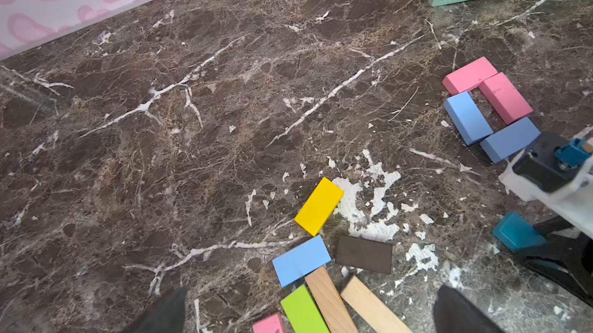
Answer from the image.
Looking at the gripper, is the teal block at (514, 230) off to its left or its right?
right

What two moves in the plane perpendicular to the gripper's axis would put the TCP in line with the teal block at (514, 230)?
0.220 metres right, 0.109 metres down

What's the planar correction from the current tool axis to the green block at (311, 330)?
0.002 metres right, 0.182 metres down

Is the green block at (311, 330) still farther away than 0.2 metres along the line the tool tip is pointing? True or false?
false

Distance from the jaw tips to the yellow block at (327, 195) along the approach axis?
0.193 metres

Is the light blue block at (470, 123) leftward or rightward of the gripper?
right

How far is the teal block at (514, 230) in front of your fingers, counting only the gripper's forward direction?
0.153 metres

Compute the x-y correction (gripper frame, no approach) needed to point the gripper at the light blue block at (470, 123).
0.200 metres right, 0.029 metres down

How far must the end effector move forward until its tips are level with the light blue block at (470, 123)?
0.244 metres

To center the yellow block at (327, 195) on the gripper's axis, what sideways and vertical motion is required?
0.020 metres right, 0.094 metres down

